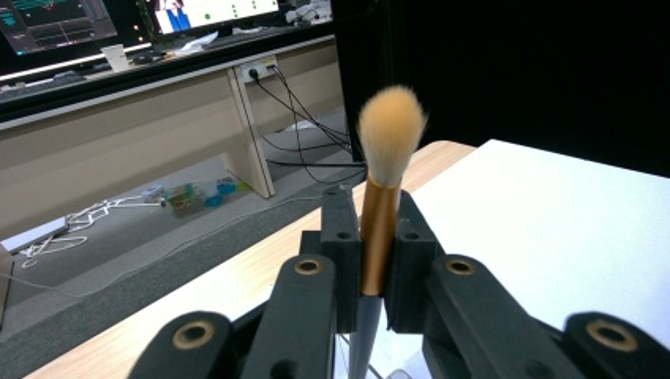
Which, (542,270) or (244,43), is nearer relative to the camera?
(542,270)

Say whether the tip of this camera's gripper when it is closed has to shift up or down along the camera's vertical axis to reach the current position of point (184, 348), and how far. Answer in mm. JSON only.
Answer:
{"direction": "down", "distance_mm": 17}

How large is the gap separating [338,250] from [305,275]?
0.01 meters

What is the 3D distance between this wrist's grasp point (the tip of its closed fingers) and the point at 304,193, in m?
1.70

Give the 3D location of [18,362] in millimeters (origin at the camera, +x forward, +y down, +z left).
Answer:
(1149, 581, 1063)

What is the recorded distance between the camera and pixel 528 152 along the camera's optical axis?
47.7cm

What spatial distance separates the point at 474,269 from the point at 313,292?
34 millimetres

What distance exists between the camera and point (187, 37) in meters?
1.62

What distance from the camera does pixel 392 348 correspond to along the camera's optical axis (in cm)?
26.3

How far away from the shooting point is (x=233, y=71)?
4.687 ft

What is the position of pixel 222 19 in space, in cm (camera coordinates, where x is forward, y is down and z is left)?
(166.3, -83.1, 54.9)

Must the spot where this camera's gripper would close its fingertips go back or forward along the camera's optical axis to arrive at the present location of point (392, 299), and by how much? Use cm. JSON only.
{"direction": "back", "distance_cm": 3.0}

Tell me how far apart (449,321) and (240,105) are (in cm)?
156.3

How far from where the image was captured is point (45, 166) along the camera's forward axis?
119.6 centimetres

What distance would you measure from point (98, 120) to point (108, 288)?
0.69 metres

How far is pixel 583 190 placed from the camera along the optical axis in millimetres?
386

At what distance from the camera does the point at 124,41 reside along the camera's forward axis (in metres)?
1.50

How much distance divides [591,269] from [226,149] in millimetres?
1500

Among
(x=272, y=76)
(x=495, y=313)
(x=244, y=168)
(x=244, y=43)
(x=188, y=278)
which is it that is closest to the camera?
(x=495, y=313)

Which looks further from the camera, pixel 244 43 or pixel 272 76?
pixel 272 76

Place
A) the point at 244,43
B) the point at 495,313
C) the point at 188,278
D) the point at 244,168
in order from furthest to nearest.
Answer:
the point at 244,168
the point at 188,278
the point at 244,43
the point at 495,313

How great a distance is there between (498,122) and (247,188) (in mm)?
1344

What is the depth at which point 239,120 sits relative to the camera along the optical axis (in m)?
1.56

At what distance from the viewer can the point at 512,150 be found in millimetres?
486

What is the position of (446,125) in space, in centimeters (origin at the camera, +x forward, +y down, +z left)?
(126.1, -23.7, -41.2)

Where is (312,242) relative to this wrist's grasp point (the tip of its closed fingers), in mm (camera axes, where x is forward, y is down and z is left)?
(-24, 6, 15)

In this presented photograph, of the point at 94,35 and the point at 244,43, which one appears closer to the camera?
the point at 244,43
